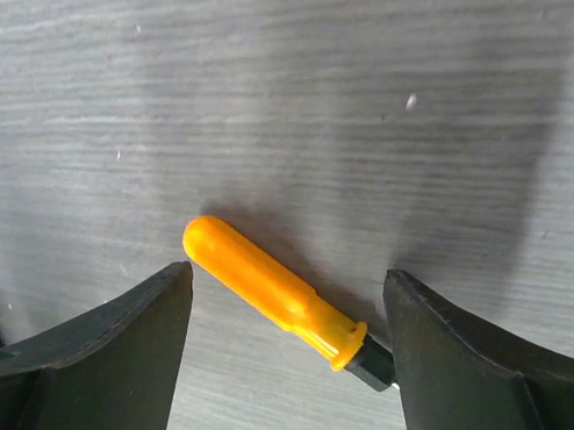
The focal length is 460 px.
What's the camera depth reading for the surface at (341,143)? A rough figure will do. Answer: Estimated at 139 mm.
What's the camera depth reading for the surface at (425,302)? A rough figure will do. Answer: Somewhere near 105 mm.
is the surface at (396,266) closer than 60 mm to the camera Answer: no
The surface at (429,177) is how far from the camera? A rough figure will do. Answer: I'd estimate 132 mm.
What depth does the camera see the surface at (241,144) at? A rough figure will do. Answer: The camera is 154 mm from the surface at (241,144).
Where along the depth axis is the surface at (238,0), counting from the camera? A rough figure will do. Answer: Estimated at 134 mm.
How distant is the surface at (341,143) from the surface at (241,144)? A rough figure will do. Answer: Looks like 35 mm.
